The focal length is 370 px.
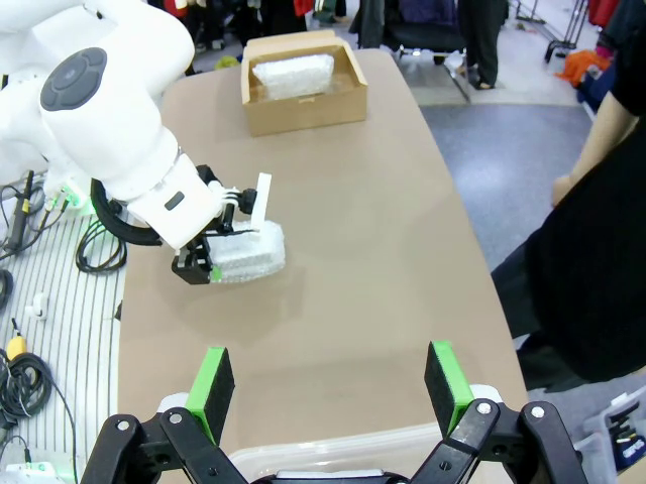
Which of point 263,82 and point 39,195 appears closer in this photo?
point 263,82

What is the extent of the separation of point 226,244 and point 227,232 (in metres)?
0.110

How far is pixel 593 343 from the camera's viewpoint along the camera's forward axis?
0.511 m

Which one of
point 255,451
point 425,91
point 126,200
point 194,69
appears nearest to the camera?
point 126,200

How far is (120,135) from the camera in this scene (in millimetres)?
259

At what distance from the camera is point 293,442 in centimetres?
43.4

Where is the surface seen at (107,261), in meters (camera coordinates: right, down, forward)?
(-0.492, 0.027, 0.741)

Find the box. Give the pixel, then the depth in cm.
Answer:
(302, 102), 67.0 cm

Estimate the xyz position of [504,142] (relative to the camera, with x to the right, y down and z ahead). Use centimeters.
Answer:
(107.5, -63.7, 194.7)

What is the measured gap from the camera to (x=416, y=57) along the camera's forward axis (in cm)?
243.2

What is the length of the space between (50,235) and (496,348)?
105.2cm

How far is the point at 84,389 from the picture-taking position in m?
0.600

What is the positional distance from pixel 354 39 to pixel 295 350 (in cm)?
253.5

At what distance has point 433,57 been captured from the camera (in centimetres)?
237.1

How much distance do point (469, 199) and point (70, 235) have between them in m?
1.693

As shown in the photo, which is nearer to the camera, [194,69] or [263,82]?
[263,82]

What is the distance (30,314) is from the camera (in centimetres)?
63.4

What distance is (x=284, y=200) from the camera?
635mm
